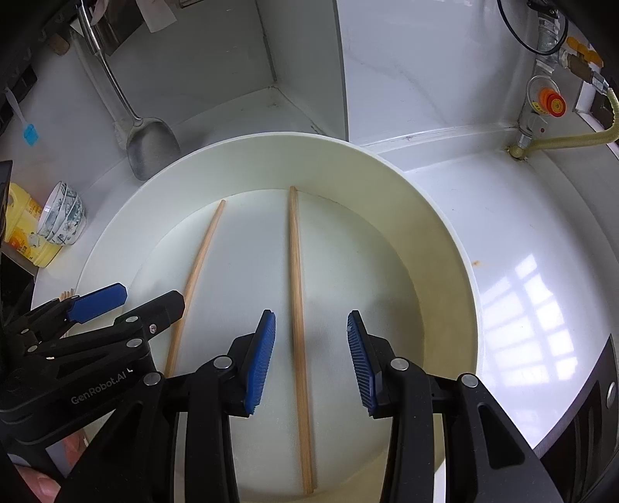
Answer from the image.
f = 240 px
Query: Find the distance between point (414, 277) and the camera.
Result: Looks like 15.4 cm.
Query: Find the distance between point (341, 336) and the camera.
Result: Looks like 14.9 cm.
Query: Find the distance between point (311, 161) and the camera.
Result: Looks like 17.6 cm.
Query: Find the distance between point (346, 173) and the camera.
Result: Looks like 16.6 cm.
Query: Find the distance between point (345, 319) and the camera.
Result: Looks like 15.3 cm.
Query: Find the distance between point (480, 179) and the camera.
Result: Looks like 22.2 cm.
